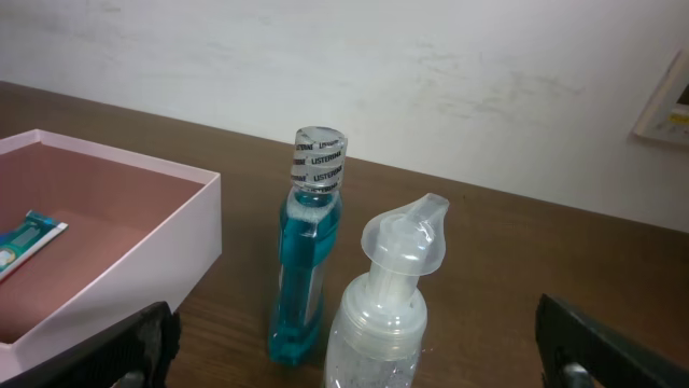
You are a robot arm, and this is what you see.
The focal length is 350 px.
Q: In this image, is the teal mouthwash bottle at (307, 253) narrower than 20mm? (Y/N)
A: N
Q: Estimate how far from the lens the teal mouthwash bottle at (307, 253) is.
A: 209mm
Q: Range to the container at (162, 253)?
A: 249mm
